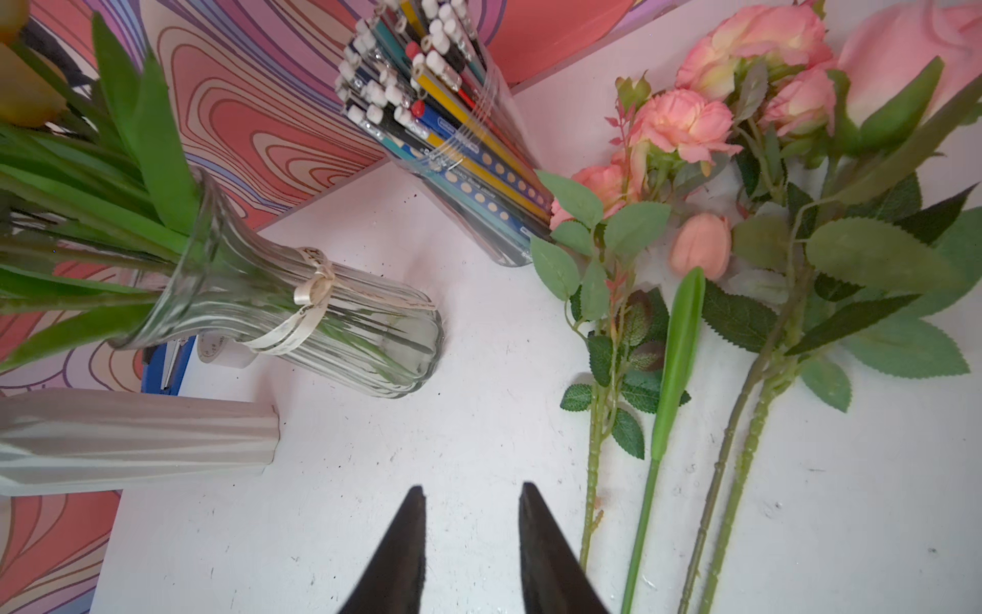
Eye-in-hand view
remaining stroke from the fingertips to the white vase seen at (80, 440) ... 14.4cm.
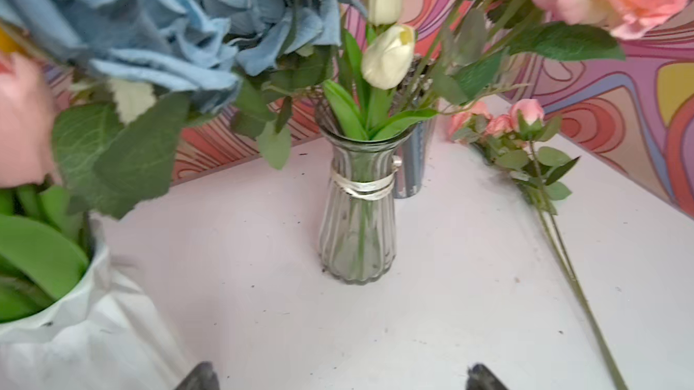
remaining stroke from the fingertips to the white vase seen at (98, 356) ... 6.0cm.
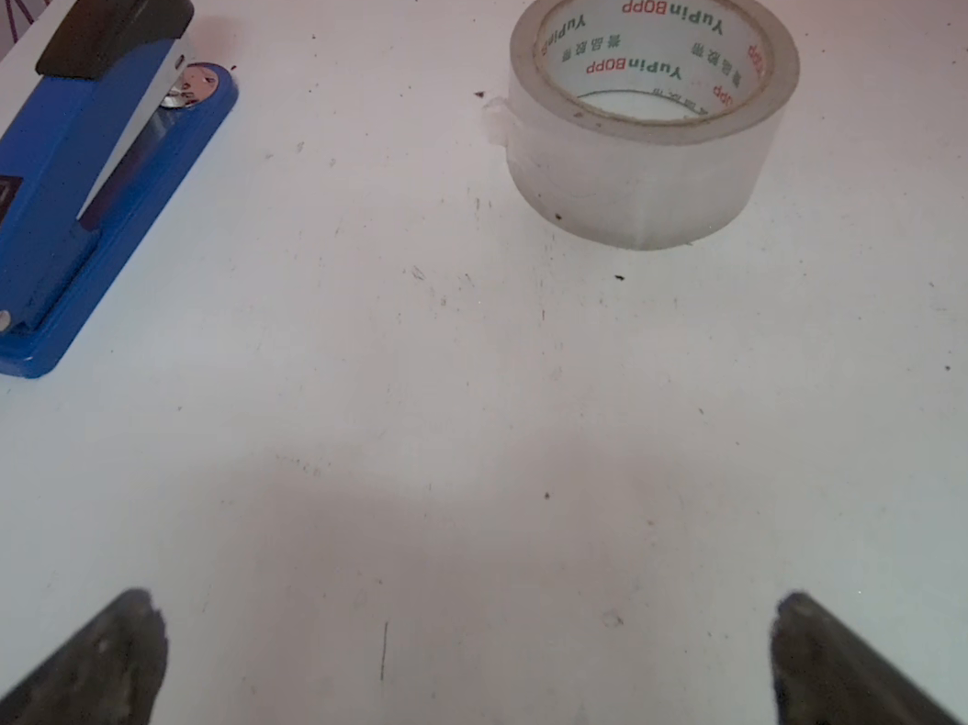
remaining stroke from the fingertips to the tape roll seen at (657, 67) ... 20.2cm.
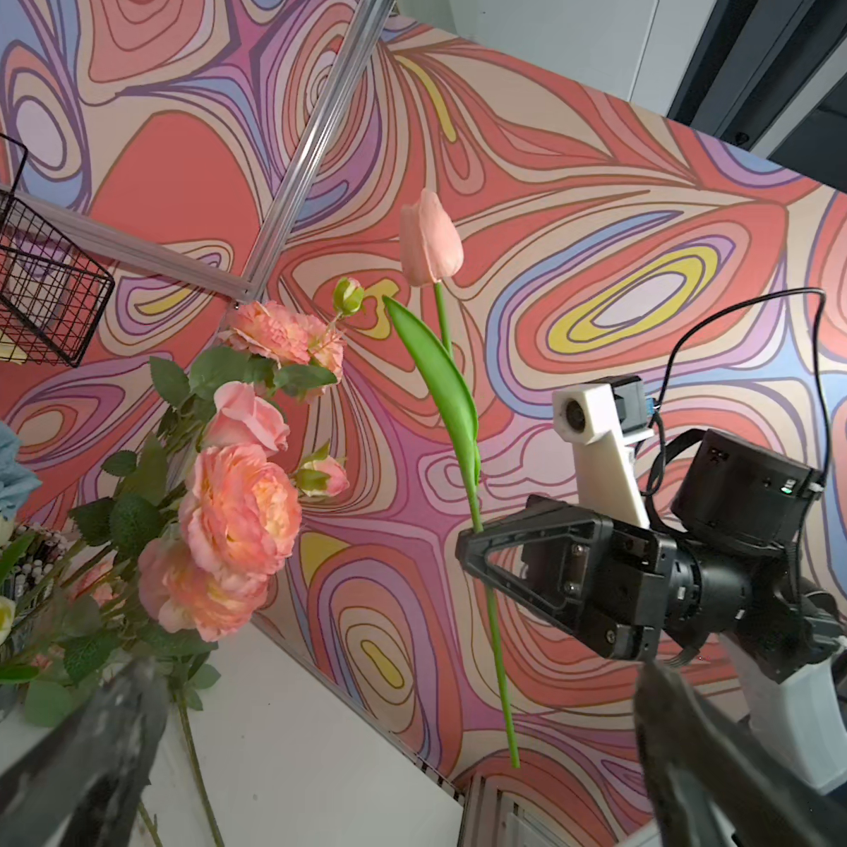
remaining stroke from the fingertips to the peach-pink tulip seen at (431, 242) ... 20.0cm.
